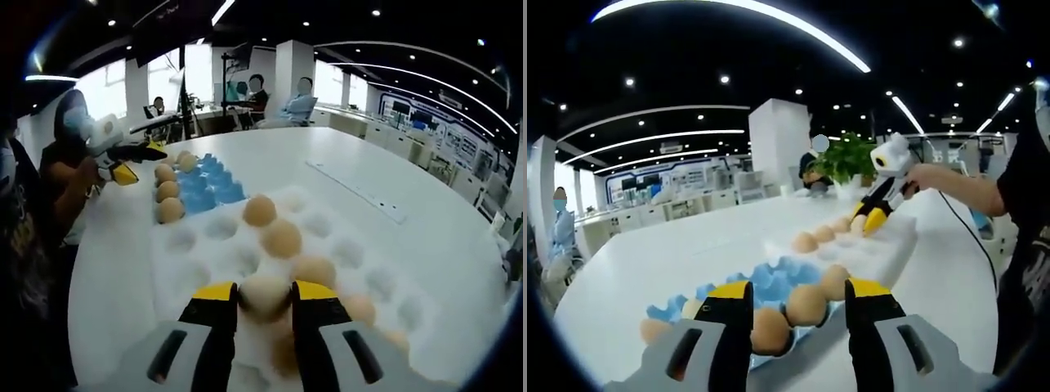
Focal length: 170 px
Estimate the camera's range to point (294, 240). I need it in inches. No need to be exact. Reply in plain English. Depth: 7 inches.
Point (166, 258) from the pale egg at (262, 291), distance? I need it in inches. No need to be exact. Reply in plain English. I'd say 5 inches.
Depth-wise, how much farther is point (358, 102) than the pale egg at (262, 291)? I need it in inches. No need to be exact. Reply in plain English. Looks like 207 inches.
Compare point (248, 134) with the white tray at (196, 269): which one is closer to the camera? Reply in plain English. The white tray at (196, 269) is closest.
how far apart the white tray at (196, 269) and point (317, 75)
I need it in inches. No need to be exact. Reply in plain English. That's roughly 237 inches.
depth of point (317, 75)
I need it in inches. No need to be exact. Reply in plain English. Approximately 166 inches.
